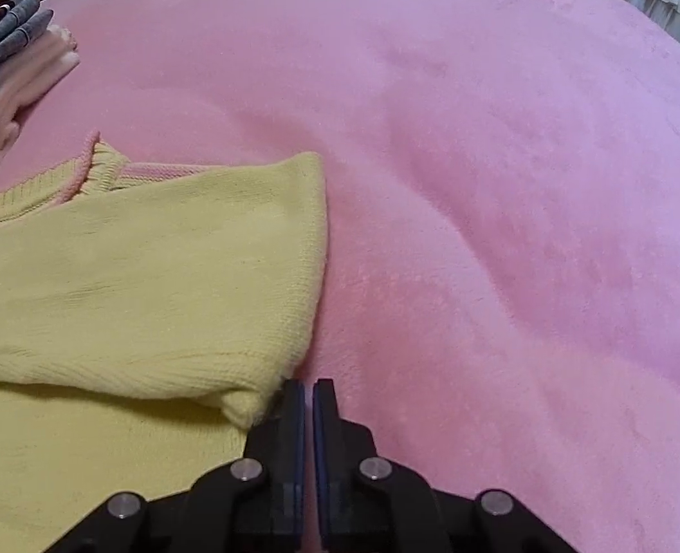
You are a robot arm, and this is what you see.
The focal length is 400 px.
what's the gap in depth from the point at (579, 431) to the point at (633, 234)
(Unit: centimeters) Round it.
4 cm

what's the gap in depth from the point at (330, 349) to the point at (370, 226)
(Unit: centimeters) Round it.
3 cm

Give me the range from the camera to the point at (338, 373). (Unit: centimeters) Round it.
13 cm

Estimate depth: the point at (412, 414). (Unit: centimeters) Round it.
12 cm

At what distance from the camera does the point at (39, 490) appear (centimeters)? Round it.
10 cm

